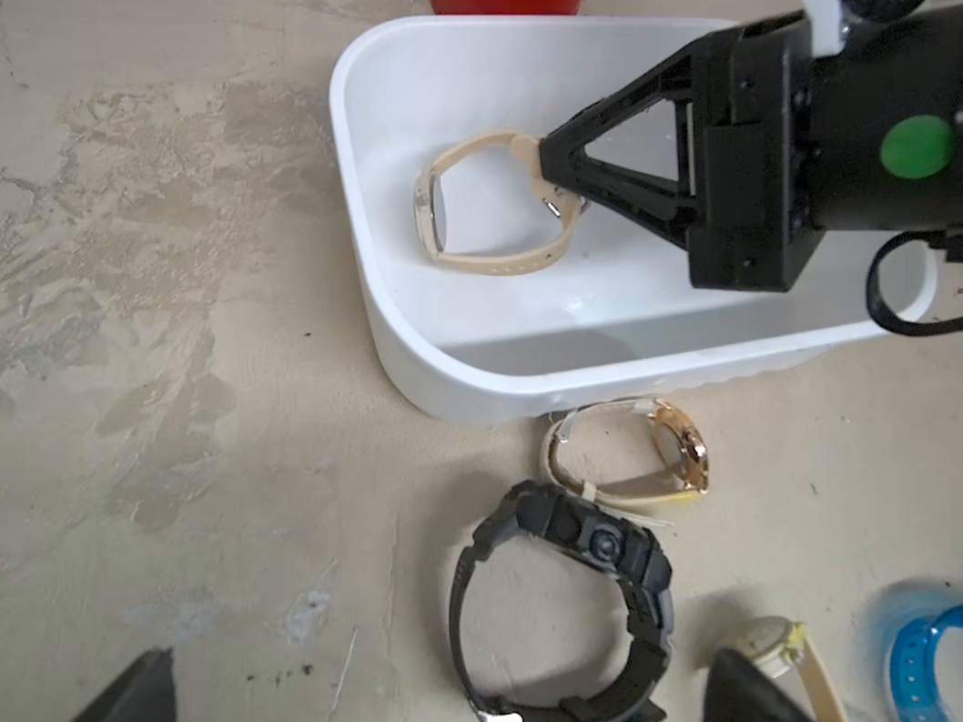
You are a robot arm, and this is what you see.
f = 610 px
Input: The chunky black watch at (592, 536), relative to the gripper: left side or right side?
Output: right
Input: I want to know the distance between the gripper fingertips and the cream watch at (433, 240). Answer in inches.
Output: 7.7 inches
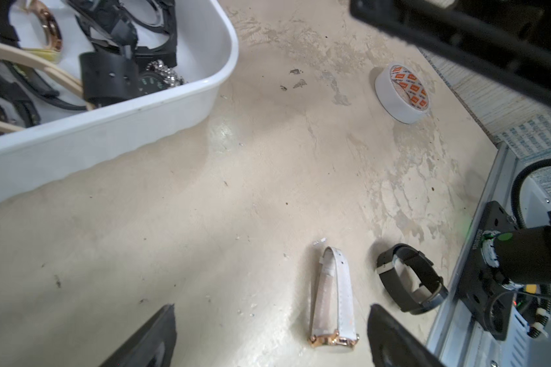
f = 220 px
Input: The white-strapped watch at (326, 337), relative to the gripper: left side or right side?
Output: right
Input: I want to know the distance between the gripper fingertips and the black watch at (417, 302). Answer in inches.
Output: 6.4 inches
